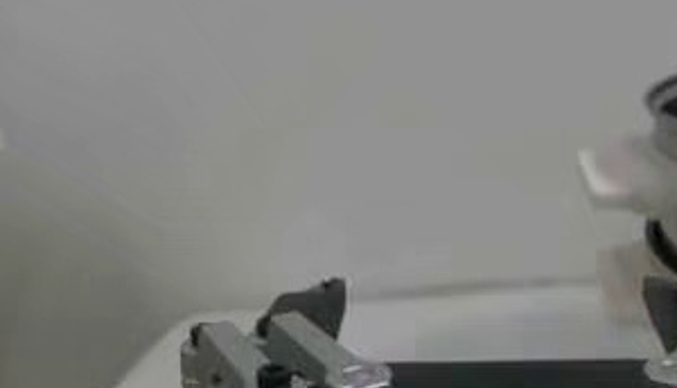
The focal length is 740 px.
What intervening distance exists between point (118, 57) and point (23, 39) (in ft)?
0.30

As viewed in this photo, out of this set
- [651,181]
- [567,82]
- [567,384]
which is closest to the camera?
[567,384]

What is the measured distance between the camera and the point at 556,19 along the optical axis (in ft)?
2.04

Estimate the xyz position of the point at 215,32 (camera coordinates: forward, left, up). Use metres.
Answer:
(0.691, 0.110, 0.148)

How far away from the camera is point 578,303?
637 mm

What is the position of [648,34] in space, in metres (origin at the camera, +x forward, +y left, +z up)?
(0.610, -0.272, 0.139)

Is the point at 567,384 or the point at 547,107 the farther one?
the point at 547,107

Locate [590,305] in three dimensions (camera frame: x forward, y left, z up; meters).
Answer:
(0.629, -0.218, -0.097)

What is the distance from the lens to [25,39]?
2.395 ft

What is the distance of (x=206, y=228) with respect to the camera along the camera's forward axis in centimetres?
74.8

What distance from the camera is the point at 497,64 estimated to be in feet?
2.12

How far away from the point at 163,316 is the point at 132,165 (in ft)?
0.51

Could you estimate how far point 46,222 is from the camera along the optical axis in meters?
0.78

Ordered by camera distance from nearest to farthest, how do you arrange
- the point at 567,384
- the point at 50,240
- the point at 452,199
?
1. the point at 567,384
2. the point at 452,199
3. the point at 50,240

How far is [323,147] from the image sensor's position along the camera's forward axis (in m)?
0.70

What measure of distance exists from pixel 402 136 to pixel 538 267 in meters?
0.18

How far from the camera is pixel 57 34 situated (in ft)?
2.37

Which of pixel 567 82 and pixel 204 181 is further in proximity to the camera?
pixel 204 181

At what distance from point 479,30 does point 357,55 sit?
11.3cm

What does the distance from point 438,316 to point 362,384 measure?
1.671ft

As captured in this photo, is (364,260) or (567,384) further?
(364,260)

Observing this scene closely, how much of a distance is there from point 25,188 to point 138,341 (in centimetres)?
18.6

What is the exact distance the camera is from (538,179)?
66.8 cm
